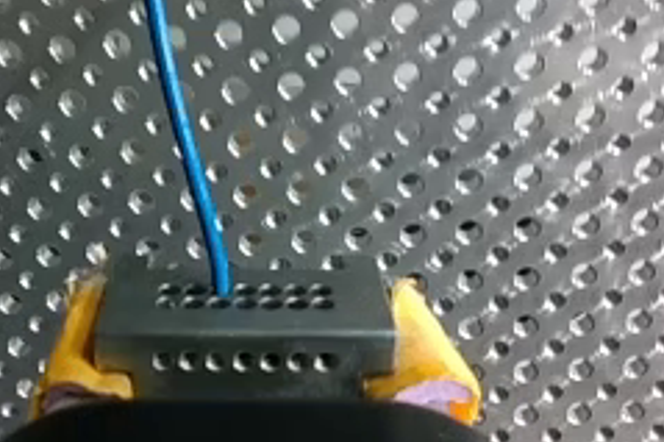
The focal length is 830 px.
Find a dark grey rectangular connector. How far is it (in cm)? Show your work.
Location: (281, 340)
Endpoints: (98, 329), (393, 329)
Size in the image = 393 - 98 = 295 px
True size ~ 4.0 cm
Depth = focal length * true size / size in the image = 830 * 4.0 / 295 = 11.3 cm
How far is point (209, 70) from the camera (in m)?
0.298
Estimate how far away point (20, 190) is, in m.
0.319
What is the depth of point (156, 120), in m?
0.304
